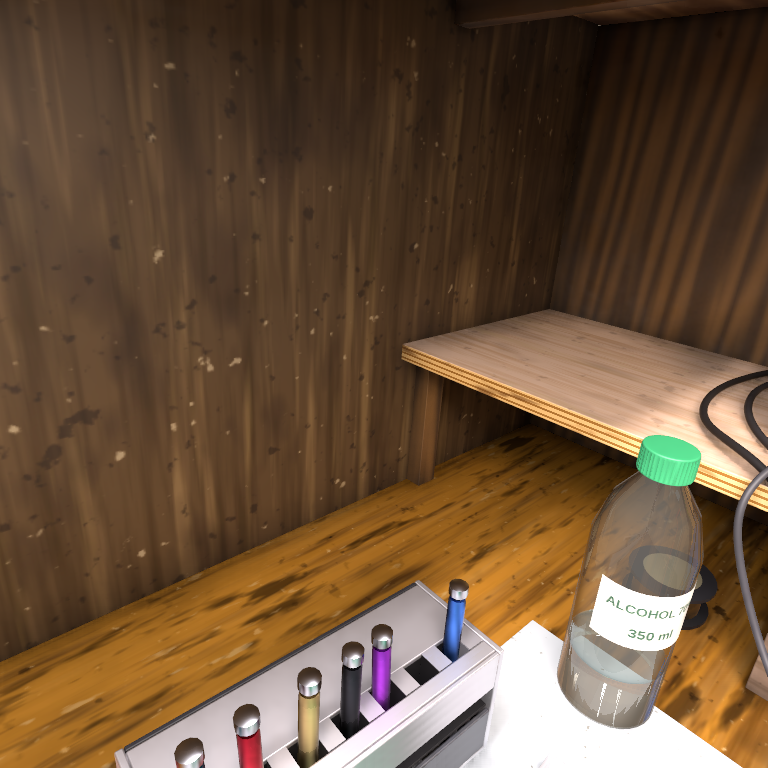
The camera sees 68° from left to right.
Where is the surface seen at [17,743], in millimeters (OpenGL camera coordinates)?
(-214, -210, -332)

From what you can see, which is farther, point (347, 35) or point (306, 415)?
point (306, 415)

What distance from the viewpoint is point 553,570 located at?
499mm

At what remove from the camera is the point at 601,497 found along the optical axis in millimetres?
612

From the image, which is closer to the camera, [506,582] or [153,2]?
[153,2]

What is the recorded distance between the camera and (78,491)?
1.246 ft

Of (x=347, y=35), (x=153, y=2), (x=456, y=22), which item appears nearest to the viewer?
(x=153, y=2)

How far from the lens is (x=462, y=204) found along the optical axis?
21.37 inches

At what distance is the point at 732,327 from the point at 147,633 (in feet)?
1.929

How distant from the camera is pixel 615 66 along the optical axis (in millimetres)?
592

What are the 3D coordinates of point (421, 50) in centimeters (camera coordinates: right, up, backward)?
(3.0, 26.6, -45.3)

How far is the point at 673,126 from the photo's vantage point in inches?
22.22

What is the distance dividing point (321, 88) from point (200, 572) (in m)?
0.388

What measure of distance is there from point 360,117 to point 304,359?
0.634 feet

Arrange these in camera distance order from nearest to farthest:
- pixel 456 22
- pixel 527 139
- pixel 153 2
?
pixel 153 2 < pixel 456 22 < pixel 527 139

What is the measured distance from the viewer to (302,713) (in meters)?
0.248

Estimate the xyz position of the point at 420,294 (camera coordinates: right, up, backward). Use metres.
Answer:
(0.035, 0.085, -0.543)

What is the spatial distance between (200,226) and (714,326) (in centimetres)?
50.0

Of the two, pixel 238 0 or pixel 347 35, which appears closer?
pixel 238 0

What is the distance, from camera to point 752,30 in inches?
19.74

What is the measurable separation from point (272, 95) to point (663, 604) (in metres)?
0.397

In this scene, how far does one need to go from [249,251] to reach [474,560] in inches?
12.70

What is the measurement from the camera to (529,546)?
0.528 meters
